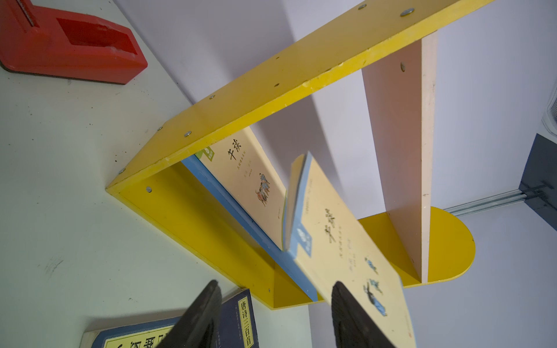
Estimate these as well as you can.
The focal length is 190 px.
Depth of the surface at [187, 275] minus depth of the surface at [408, 121]? A rough figure will do. 125 millimeters
depth of the surface at [64, 110]
A rough figure will do. 261 millimeters
Where along the depth axis is the surface at [74, 232], counting from the camera? A rough figure will do. 232 millimeters
